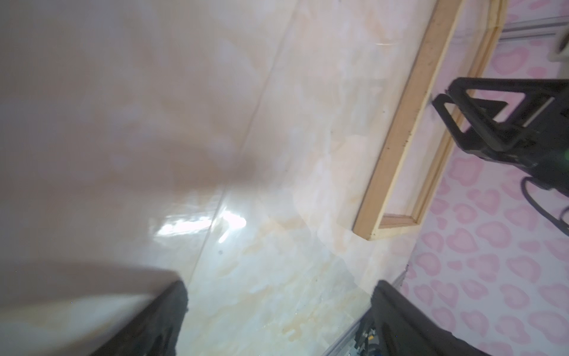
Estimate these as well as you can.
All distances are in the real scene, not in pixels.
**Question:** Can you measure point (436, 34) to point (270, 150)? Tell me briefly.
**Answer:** distance from point (436, 34) to point (270, 150) is roughly 22.4 centimetres

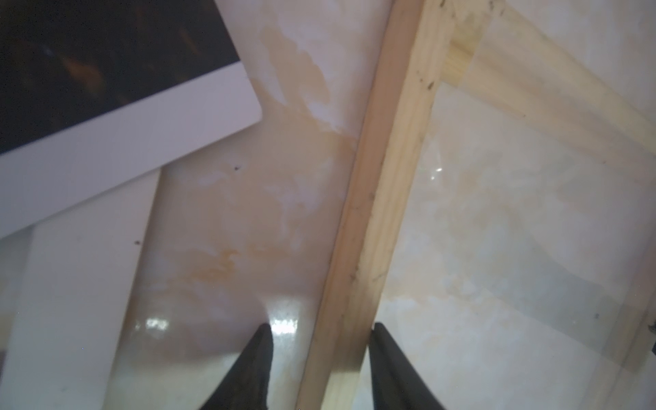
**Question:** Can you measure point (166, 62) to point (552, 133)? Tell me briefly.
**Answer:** distance from point (166, 62) to point (552, 133) is roughly 19.4 centimetres

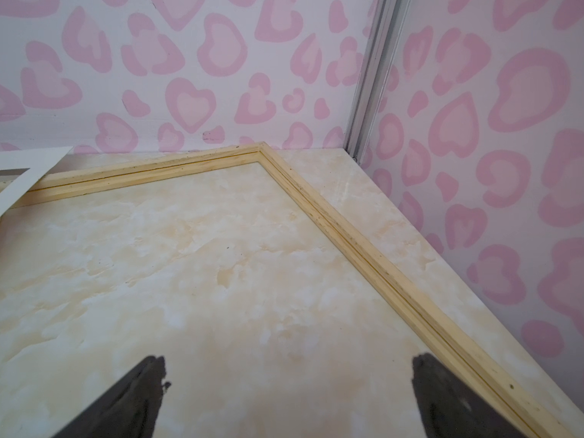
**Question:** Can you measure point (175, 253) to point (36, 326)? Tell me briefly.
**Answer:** distance from point (175, 253) to point (36, 326) is roughly 10.7 centimetres

